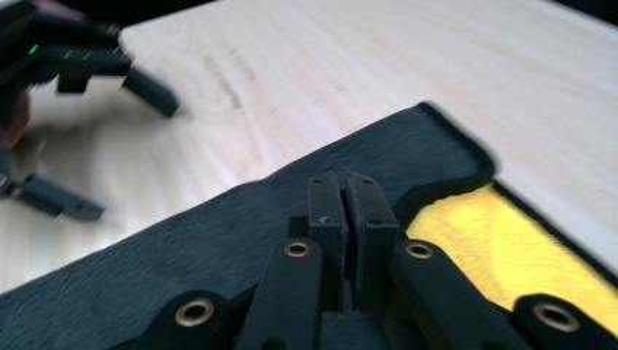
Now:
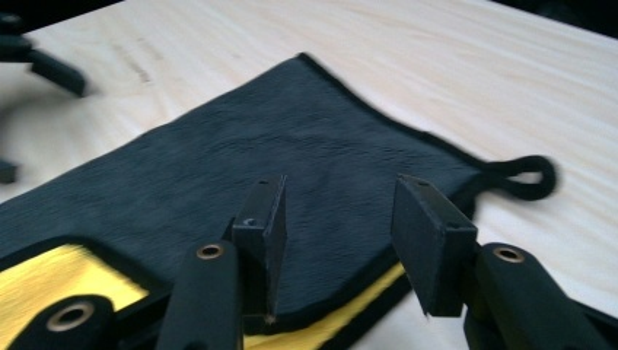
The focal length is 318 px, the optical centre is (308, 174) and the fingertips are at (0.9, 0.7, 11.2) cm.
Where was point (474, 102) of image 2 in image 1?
out of view
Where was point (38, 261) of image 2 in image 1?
out of view
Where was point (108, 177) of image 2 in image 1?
[197, 240]
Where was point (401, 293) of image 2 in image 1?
out of view
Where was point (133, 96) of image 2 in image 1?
[223, 126]
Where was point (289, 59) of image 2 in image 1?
[409, 107]
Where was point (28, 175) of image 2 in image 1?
[110, 213]
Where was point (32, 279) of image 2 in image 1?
out of view
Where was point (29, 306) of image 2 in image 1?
out of view
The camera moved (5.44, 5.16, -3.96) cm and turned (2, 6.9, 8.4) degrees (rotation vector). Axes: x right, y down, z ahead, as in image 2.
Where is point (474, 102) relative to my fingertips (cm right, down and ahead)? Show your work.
In image 1: out of view, so can't triangulate
Depth by eye ≈ 24.0 cm
Right of the camera = (x − centre x) × depth ÷ focal length = (474 − 308) × 24.0 ÷ 318 = 12.5 cm
Down from the camera = (y − centre y) × depth ÷ focal length = (102 − 174) × 24.0 ÷ 318 = -5.4 cm
Offset = (right, down, depth) − fingertips = (12.5, -5.4, 24.0) − (0.9, 0.7, 11.2) = (11.6, -6.1, 12.8) cm
Between the fingers? no
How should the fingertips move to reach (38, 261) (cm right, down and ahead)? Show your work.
In image 1: out of view, so can't triangulate
Depth by eye ≈ 15.2 cm
Right of the camera = (x − centre x) × depth ÷ focal length = (38 − 308) × 15.2 ÷ 318 = -12.9 cm
Down from the camera = (y − centre y) × depth ÷ focal length = (261 − 174) × 15.2 ÷ 318 = 4.2 cm
Offset = (right, down, depth) − fingertips = (-12.9, 4.2, 15.2) − (0.9, 0.7, 11.2) = (-13.8, 3.5, 4.0) cm
Between the fingers? no
